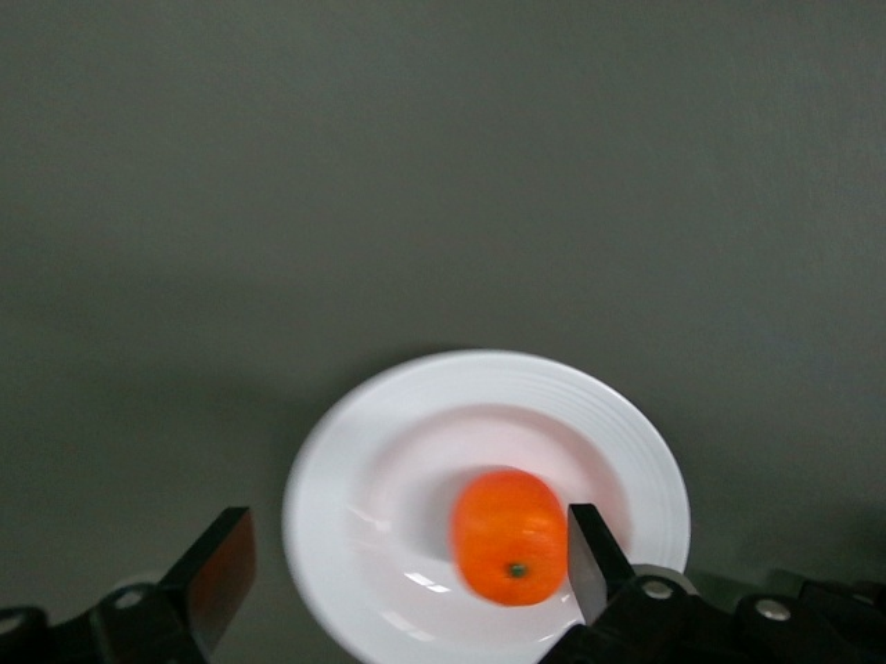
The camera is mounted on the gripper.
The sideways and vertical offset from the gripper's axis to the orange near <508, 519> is 4.2 centimeters right and 4.1 centimeters down.
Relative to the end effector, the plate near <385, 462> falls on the left.
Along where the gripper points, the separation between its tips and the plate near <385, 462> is 14.6 centimeters.
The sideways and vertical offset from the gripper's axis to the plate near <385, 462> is 2.6 centimeters left and 2.3 centimeters down.
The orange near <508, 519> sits 27.5 centimeters from the camera.
